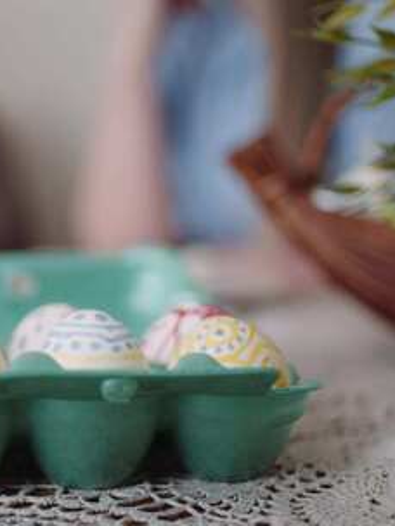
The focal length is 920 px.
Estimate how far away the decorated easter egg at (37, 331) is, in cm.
51.2
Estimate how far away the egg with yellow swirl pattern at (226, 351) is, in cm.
46.4
